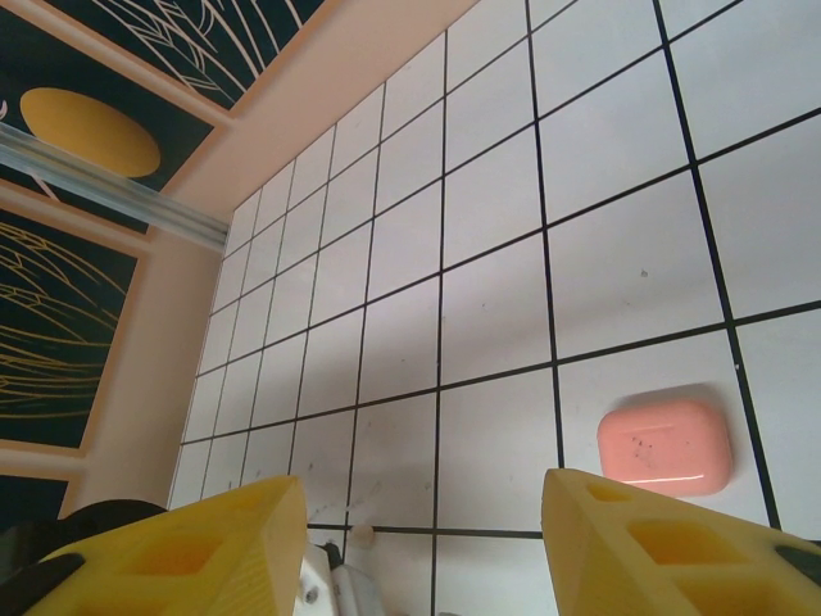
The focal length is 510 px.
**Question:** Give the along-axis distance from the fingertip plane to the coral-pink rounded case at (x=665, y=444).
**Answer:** Estimated 4.6in.

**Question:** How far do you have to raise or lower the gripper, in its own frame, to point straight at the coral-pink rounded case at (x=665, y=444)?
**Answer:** It's 3.5in down in the gripper's frame.

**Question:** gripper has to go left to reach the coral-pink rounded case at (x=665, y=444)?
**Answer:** no

